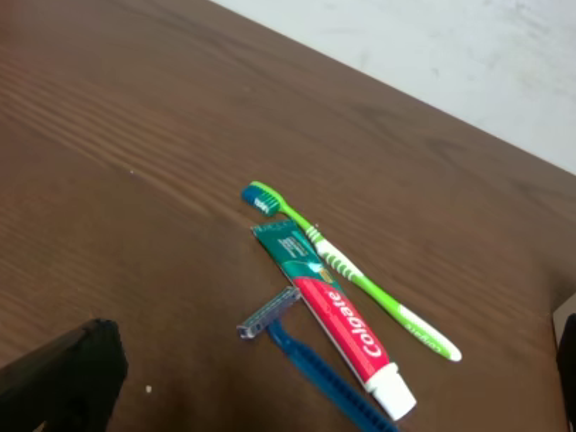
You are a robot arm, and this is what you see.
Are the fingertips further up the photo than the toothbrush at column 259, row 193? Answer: No.
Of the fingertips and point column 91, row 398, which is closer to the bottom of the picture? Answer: Point column 91, row 398 is closer to the bottom edge than the fingertips.
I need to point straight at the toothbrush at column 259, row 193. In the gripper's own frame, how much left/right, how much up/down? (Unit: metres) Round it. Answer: It's 0.05 m left and 0.08 m down in the gripper's frame.
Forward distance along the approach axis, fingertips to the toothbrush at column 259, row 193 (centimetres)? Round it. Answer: It's 22 cm.
